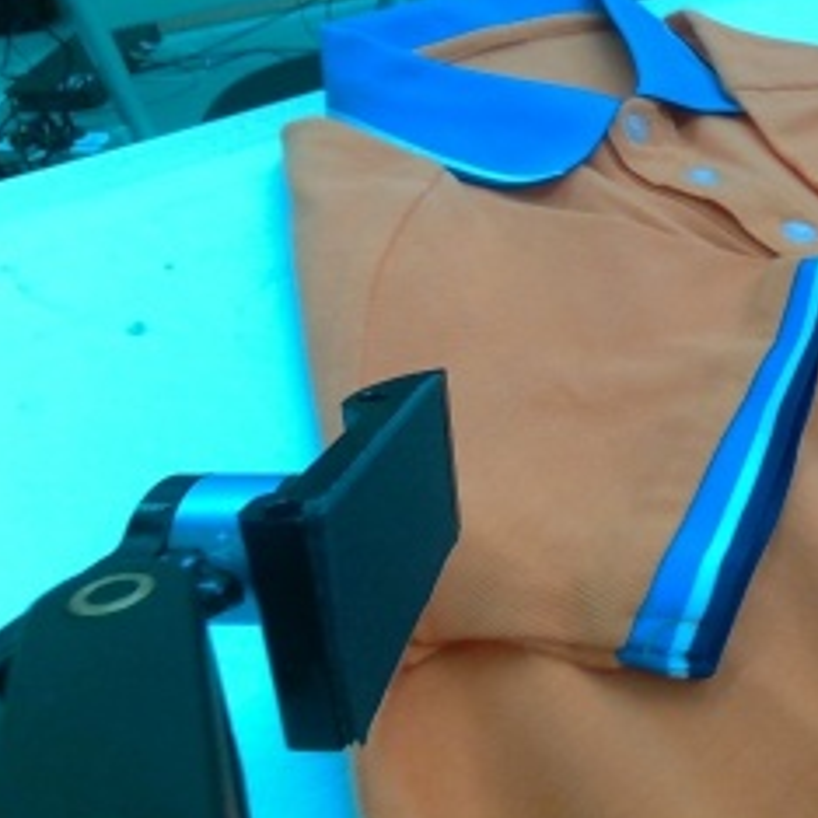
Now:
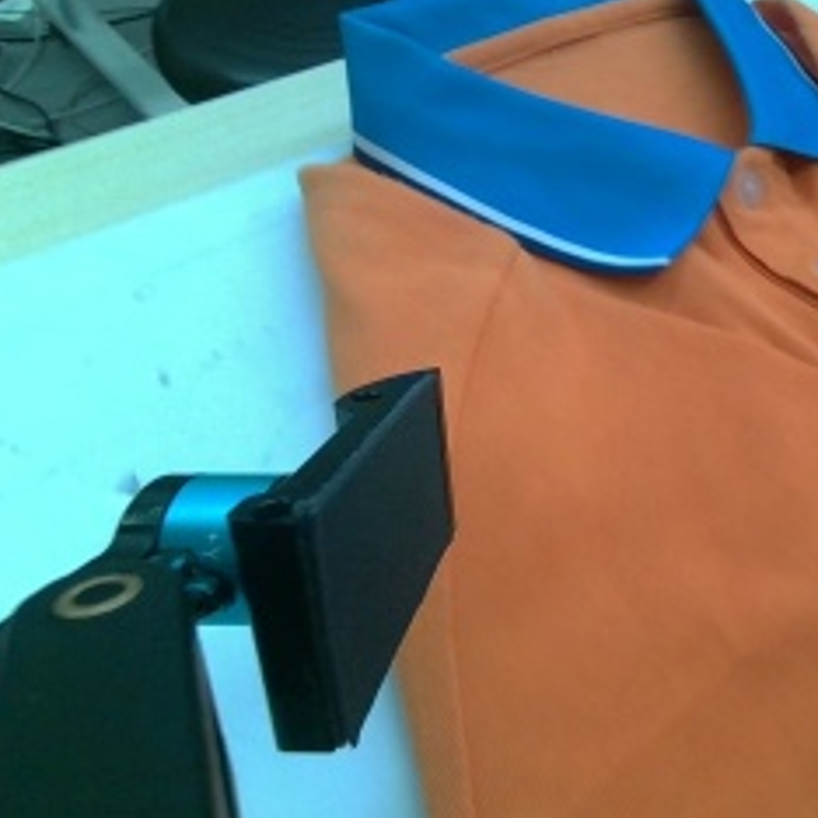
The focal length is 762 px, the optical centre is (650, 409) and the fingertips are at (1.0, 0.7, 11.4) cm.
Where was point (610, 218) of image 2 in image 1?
[517, 150]
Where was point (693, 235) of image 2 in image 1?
[586, 159]
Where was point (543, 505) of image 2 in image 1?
[444, 322]
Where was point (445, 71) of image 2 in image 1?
[396, 56]
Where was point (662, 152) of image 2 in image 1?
[560, 101]
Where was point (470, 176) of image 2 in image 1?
[411, 130]
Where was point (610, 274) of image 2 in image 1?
[518, 189]
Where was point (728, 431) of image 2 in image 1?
[598, 278]
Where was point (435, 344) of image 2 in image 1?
[370, 221]
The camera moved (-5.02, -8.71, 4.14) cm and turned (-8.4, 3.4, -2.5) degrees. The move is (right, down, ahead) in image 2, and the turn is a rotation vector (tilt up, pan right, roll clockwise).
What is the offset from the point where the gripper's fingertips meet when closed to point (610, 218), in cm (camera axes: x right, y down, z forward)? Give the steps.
In image 1: (517, 150)
Lens distortion: small
Corrected for the turn = (517, 150) rotated by (8.4, -3.4, 2.5) degrees = (474, 6)
Parallax in y = 6 − 218 = -212 px
Pixels from centre = 6 − 409 = -403 px
Depth = (focal length × move down − pixels from centre × move ahead) / parallax = (762 × (-8.71) − (-403) × 4.14) / (-212) = (-6637.02 − (-1668.42)) / (-212) = -4968.6 / (-212) = 23.4 cm
Right of the camera = (x − centre x) × depth / focal length = (610 − 650) × 23.4 / 762 = -1.2 cm
Down from the camera = (y − centre y) × depth / focal length = (218 − 409) × 23.4 / 762 = -5.9 cm
From the fingertips = (right, down, depth) − fingertips = (-1.2, -5.9, 23.4) − (1.0, 0.7, 11.4) = (-2.2, -6.6, 12.0) cm
If I closed now, would that point be between the fingertips? no
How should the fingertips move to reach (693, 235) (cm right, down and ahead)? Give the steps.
In image 1: (586, 159)
Lens distortion: small
Corrected for the turn = (586, 159) rotated by (8.4, -3.4, 2.5) degrees = (549, 22)
Parallax in y = 22 − 235 = -213 px
Pixels from centre = 22 − 409 = -387 px
Depth = (focal length × move down − pixels from centre × move ahead) / parallax = (762 × (-8.71) − (-387) × 4.14) / (-213) = (-6637.02 − (-1602.18)) / (-213) = -5034.84 / (-213) = 23.6 cm
Right of the camera = (x − centre x) × depth / focal length = (693 − 650) × 23.6 / 762 = 1.3 cm
Down from the camera = (y − centre y) × depth / focal length = (235 − 409) × 23.6 / 762 = -5.4 cm
From the fingertips = (right, down, depth) − fingertips = (1.3, -5.4, 23.6) − (1.0, 0.7, 11.4) = (0.3, -6.1, 12.2) cm
If I closed now, would that point be between the fingertips? no
